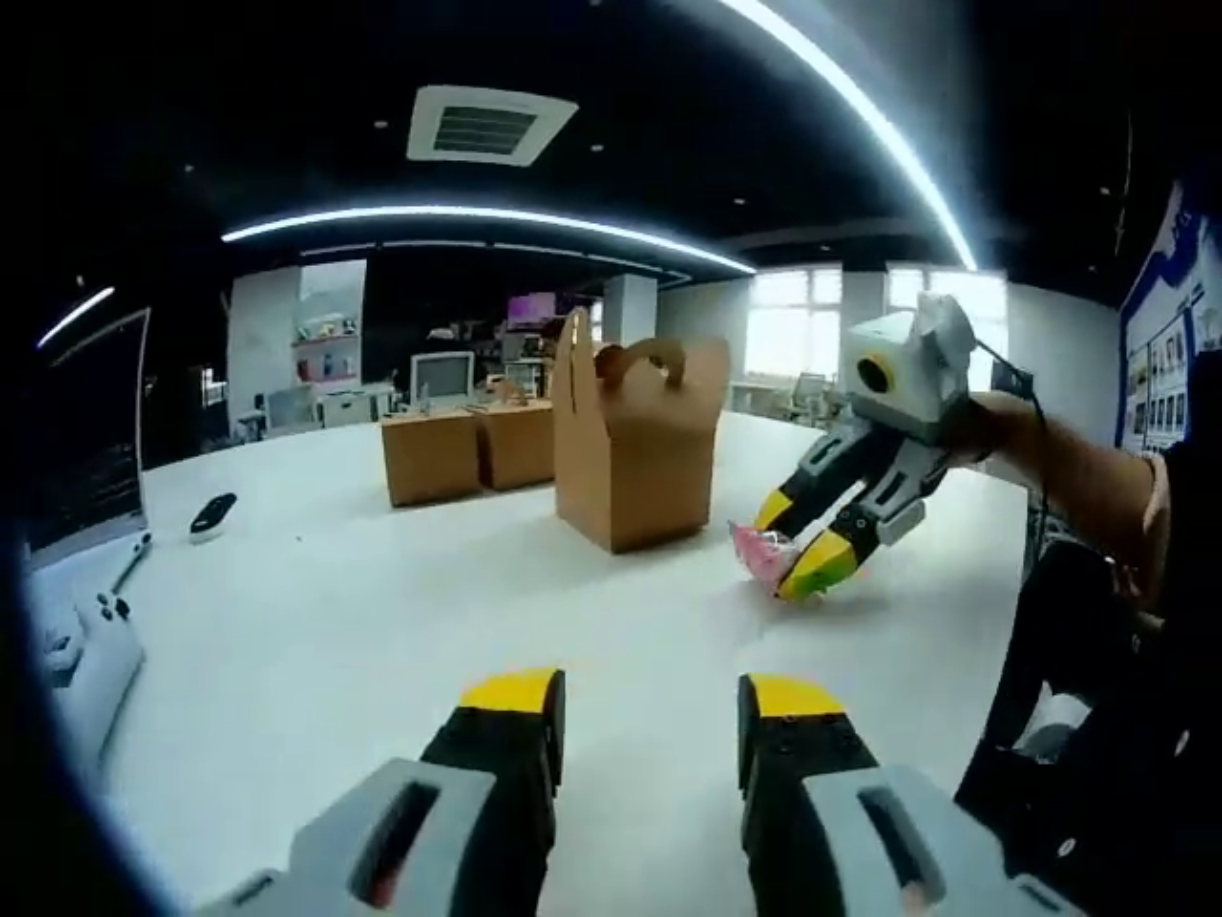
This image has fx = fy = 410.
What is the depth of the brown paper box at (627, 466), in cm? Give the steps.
Physical span ≈ 15.3 cm
Edge pixels: (616, 551), (645, 341)
Span in pixels = √((645 − 616)² + (551 − 341)²) = 212 px
Depth = focal length × physical span ÷ span in pixels = 410 × 15.3 ÷ 212 = 29.6 cm
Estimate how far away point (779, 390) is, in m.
4.788
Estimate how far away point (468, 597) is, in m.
0.219
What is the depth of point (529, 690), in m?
0.087
